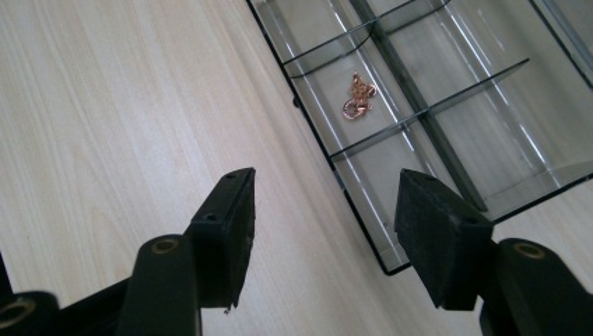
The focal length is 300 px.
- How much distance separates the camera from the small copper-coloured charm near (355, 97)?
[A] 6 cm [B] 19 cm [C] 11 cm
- B
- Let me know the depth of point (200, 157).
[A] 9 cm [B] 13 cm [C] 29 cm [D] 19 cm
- D
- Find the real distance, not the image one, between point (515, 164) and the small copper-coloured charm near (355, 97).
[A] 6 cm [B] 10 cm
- B
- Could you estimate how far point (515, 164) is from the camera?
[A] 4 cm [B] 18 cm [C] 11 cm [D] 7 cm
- B
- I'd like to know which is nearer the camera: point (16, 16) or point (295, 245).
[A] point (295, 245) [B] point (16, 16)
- A
